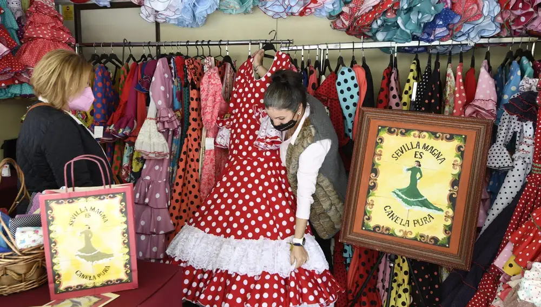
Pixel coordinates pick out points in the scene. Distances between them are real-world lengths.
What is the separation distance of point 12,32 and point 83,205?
214cm

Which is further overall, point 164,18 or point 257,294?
point 164,18

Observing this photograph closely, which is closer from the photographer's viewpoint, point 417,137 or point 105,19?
point 417,137

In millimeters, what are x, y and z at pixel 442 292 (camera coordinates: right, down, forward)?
(970, 785, 2383)

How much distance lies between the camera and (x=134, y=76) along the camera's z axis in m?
2.85

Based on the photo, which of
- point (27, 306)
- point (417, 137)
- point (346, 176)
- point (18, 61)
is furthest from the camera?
point (18, 61)

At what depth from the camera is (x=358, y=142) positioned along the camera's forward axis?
81.2 inches

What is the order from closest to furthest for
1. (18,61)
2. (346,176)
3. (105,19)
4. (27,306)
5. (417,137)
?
(27,306) → (417,137) → (346,176) → (18,61) → (105,19)

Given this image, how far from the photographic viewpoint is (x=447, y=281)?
7.82 ft

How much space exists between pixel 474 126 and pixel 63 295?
1.74 meters

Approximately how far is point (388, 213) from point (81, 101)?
1466 millimetres

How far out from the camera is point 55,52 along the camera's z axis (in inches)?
65.3

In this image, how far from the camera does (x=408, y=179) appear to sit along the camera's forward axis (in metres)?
1.95

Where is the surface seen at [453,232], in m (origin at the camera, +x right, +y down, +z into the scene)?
(0.82, 0.35, 1.88)

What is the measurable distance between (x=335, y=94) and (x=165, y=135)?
1.13m

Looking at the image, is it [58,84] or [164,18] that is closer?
[58,84]

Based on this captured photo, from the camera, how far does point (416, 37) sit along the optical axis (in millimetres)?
2510

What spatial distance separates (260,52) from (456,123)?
1.20 metres

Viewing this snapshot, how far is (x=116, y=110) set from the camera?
9.64 ft

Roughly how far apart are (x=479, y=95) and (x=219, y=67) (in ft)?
5.19

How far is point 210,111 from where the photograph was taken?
2.66 m

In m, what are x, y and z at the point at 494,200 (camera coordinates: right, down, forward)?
(1.26, 0.26, 2.37)

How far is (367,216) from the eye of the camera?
202 cm
